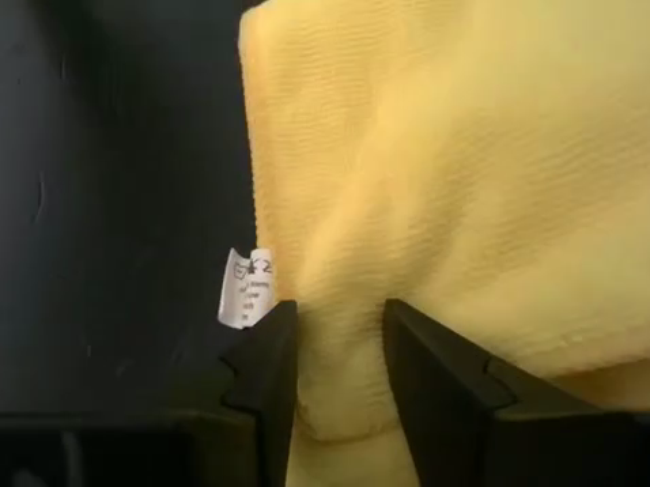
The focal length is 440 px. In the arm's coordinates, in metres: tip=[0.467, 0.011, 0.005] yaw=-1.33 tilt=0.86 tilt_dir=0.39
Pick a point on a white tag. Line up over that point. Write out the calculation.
White tag: pixel (246, 290)
Spot straight below the gripper: (343, 322)
Error right in the picture ≈ -0.026 m
Error up in the picture ≈ 0.011 m
Picture right, in the arm's axes = (cos(yaw), sin(yaw)) = (cos(-1.33), sin(-1.33)) = (0.238, -0.971)
Picture up, in the arm's axes = (-sin(yaw), cos(yaw)) = (0.971, 0.238)
Move = error right * picture right + error up * picture up = -0.026 * (0.238, -0.971) + 0.011 * (0.971, 0.238) = (0.004, 0.028) m
Goal = tip + move = (0.467, 0.011) + (0.004, 0.028) = (0.471, 0.039) m
Length of the move = sqrt(0.004^2 + 0.028^2) = 0.028 m
Lined up to begin with (within 0.02 m)? 0.028 >= 0.02, so no
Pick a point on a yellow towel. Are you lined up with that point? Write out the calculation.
Yellow towel: pixel (494, 132)
Spot straight below the gripper: (343, 322)
Error right in the picture ≈ 0.044 m
Error up in the picture ≈ 0.048 m
Picture right, in the arm's axes = (cos(yaw), sin(yaw)) = (cos(-1.33), sin(-1.33)) = (0.238, -0.971)
Picture up, in the arm's axes = (-sin(yaw), cos(yaw)) = (0.971, 0.238)
Move = error right * picture right + error up * picture up = 0.044 * (0.238, -0.971) + 0.048 * (0.971, 0.238) = (0.057, -0.031) m
Goal = tip + move = (0.467, 0.011) + (0.057, -0.031) = (0.524, -0.020) m
Length of the move = sqrt(0.057^2 + (-0.031)^2) = 0.065 m
Lined up (within 0.02 m)? 0.065 >= 0.02, so no
